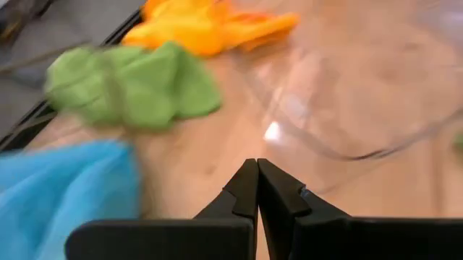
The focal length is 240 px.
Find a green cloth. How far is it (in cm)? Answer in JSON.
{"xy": [134, 87], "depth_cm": 29.5}
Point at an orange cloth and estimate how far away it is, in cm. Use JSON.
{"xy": [201, 24], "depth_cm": 40.0}
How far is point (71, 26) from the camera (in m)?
2.125
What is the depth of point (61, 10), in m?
2.291
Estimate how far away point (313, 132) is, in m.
0.304
